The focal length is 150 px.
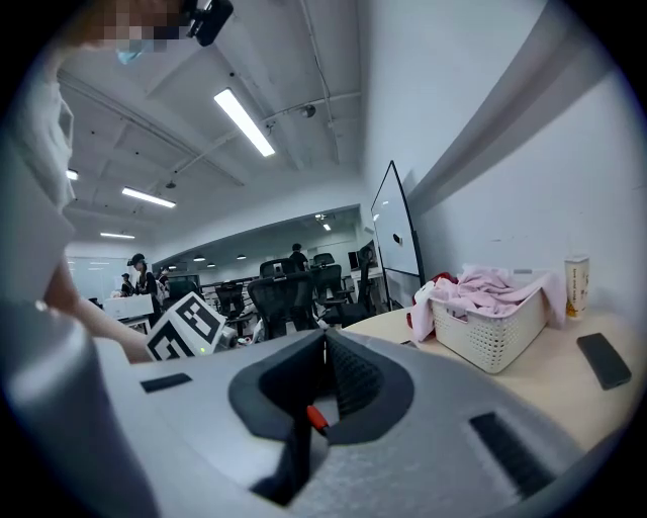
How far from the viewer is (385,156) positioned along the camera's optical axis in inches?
55.18

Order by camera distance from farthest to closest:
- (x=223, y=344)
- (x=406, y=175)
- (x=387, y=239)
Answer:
(x=387, y=239)
(x=406, y=175)
(x=223, y=344)

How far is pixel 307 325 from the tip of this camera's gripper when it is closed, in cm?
123.8

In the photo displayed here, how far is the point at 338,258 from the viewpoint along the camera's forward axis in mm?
4182

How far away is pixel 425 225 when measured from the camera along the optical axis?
3.976 ft

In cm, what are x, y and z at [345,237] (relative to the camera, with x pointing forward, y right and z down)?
(415.6, 56.7, -52.3)

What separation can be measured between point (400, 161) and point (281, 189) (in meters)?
2.724

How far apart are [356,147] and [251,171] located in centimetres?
239.5

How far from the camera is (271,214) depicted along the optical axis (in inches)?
126.11

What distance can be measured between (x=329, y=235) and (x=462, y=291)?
3.930m

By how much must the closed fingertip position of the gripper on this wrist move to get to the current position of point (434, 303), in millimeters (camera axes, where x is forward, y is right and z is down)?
(244, 302, 73)

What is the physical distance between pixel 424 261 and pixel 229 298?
3.173 meters

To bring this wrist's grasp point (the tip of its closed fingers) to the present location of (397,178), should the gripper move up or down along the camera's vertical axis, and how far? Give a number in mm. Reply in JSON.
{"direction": "up", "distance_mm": 616}

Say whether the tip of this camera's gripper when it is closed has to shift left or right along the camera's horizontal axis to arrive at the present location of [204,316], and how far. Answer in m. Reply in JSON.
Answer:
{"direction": "left", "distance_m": 0.139}

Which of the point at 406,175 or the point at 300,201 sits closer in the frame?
the point at 406,175

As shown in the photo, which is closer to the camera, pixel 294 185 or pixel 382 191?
pixel 382 191

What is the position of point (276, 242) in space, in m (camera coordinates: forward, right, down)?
(4.219, -1.370, -0.396)

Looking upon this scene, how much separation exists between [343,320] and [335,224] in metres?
3.129

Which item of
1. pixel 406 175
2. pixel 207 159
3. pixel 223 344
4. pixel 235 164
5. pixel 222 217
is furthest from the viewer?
pixel 222 217

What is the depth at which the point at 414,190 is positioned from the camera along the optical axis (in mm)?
1055

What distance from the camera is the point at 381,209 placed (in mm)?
1600

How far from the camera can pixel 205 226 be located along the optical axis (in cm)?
349.6

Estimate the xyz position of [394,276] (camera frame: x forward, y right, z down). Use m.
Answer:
(2.470, 1.202, 0.352)

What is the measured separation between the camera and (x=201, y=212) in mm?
3530

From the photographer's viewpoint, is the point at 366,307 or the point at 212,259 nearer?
the point at 366,307

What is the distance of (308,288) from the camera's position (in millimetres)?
1195

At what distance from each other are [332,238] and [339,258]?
591 mm
